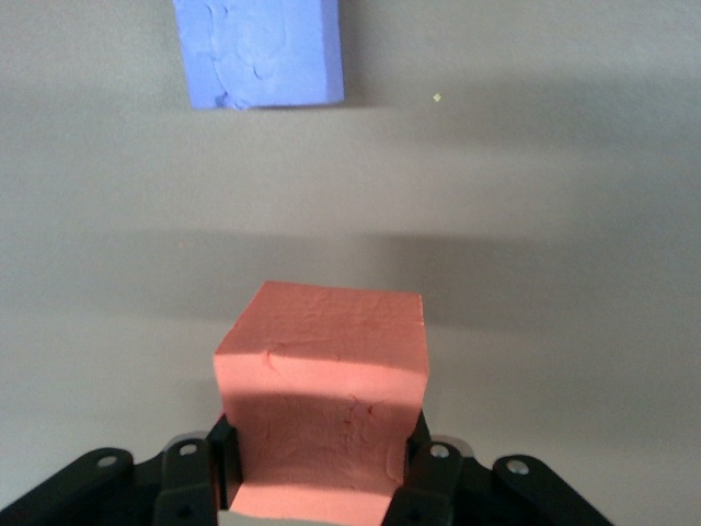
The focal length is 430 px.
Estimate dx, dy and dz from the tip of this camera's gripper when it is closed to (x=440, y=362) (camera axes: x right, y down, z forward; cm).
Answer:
(7.0, 0.3, 12.9)

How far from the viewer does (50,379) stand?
33.5cm

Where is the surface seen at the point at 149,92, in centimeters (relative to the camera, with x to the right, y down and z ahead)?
(-11.7, -10.0, 24.0)

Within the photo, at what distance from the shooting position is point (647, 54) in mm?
209

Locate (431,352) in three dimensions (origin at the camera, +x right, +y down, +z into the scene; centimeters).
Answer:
(5.3, 5.8, 29.1)

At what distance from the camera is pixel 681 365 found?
0.276 metres

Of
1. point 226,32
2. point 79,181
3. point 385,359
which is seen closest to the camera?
point 385,359

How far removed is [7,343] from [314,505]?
12.41 inches

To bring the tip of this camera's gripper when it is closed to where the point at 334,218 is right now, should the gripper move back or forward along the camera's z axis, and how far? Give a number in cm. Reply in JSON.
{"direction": "forward", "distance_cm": 9.5}

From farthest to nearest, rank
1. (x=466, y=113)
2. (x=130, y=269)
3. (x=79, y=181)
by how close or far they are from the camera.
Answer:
(x=130, y=269) → (x=79, y=181) → (x=466, y=113)

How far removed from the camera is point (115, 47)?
0.761ft

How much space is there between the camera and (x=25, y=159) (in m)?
0.263

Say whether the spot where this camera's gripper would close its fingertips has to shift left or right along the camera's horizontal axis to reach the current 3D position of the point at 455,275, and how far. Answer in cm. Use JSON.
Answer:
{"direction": "right", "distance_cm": 7.4}

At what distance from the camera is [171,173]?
25.8 centimetres

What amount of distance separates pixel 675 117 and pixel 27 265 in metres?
0.410

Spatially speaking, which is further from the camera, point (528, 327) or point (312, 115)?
point (528, 327)

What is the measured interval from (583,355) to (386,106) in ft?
0.672

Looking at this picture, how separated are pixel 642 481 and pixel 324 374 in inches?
12.95

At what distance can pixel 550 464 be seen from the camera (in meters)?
0.320

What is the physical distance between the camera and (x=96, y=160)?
0.850ft

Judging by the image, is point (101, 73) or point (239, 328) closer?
point (239, 328)

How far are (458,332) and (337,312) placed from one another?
16.0 cm

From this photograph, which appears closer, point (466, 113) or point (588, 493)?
point (466, 113)

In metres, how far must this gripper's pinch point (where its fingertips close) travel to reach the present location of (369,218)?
0.132

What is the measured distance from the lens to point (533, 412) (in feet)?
0.993

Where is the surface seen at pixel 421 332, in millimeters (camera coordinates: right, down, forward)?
(22, 21, 137)

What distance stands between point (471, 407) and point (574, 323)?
0.304 ft
